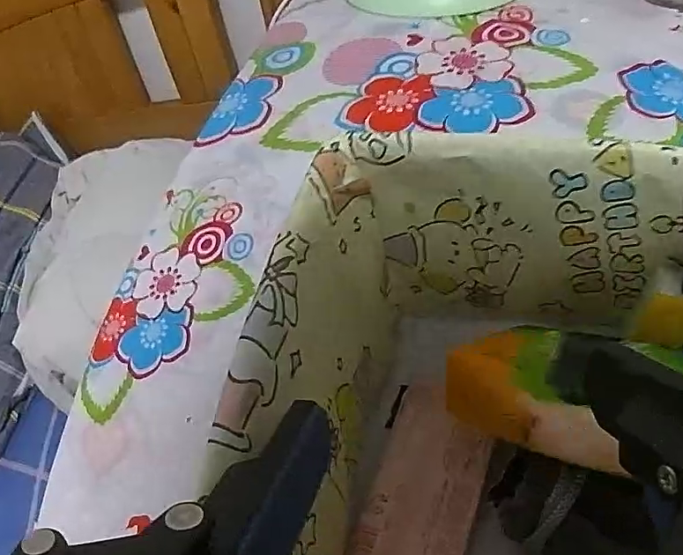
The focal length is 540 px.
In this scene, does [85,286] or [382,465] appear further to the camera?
[85,286]

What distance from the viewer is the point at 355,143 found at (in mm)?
159

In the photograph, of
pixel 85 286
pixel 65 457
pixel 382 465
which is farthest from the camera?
pixel 85 286

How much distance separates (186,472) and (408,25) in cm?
36.0

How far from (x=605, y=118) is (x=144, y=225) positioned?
0.35 m

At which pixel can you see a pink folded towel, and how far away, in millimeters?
(420,526), 162 millimeters

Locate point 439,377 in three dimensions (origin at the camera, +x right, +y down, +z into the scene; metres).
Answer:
(0.036, 0.038, 0.201)

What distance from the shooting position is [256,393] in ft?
0.40

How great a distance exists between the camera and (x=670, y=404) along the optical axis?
0.230ft

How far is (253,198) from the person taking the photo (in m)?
0.30

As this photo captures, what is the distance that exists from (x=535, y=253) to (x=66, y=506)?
226 mm

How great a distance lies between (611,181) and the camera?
0.469ft

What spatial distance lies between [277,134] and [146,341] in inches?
6.06

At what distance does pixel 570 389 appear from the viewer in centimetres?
13.8

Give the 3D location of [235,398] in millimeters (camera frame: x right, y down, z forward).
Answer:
(-24, 26, 116)

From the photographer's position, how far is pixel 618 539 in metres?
0.12

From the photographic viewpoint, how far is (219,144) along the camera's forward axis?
1.120ft

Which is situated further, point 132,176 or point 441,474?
point 132,176
